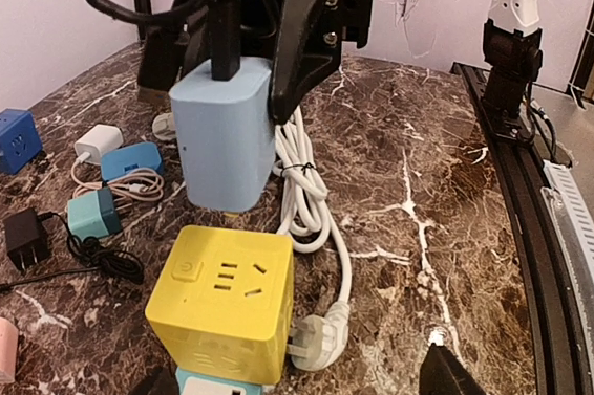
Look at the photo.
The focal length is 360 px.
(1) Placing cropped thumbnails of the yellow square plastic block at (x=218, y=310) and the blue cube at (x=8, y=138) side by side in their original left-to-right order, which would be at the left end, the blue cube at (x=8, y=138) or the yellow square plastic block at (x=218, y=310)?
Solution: the blue cube
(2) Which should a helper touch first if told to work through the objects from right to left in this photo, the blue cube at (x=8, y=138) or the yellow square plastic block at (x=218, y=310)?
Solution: the yellow square plastic block
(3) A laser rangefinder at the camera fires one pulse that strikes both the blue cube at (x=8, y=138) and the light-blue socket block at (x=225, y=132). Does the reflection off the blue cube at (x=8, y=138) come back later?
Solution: yes
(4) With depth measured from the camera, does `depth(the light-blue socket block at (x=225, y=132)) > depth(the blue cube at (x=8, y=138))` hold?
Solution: no
